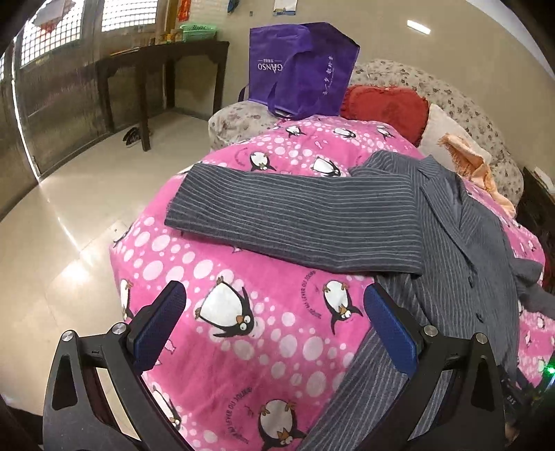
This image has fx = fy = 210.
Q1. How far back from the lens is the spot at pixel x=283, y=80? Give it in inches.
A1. about 21.5 inches

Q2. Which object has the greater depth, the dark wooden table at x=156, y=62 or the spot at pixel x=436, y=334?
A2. the dark wooden table at x=156, y=62

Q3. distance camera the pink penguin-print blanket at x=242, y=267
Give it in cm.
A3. about 20.8 centimetres

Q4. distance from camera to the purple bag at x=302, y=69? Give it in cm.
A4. about 50.8 centimetres

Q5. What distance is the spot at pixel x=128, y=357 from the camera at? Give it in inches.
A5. about 2.0 inches

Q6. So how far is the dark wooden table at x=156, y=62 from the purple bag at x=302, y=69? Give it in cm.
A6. about 123.1 centimetres

